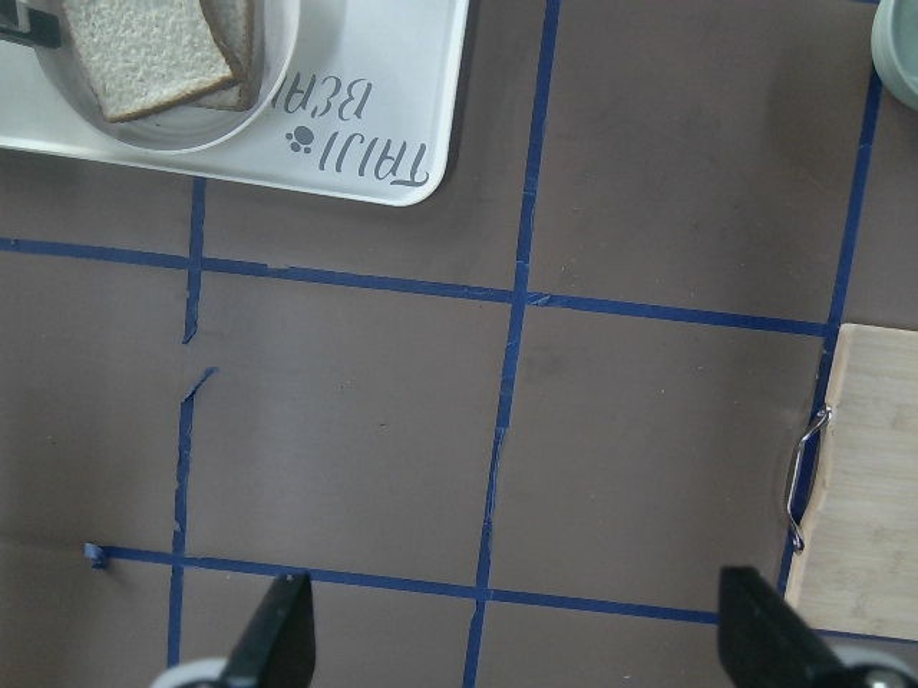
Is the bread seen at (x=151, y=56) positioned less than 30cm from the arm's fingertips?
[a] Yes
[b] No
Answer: [b] No
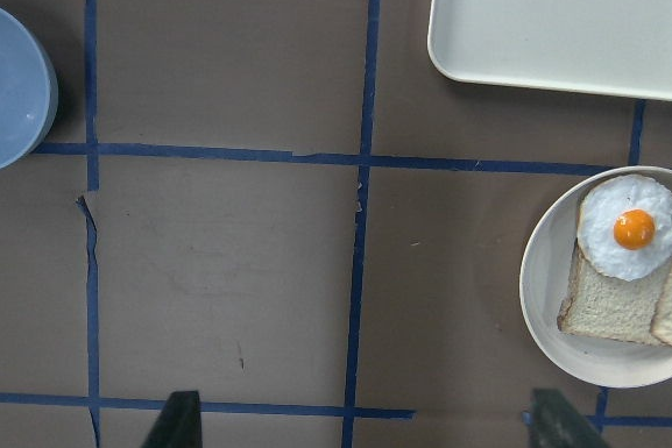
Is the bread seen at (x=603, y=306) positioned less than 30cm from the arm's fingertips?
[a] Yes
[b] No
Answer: [b] No
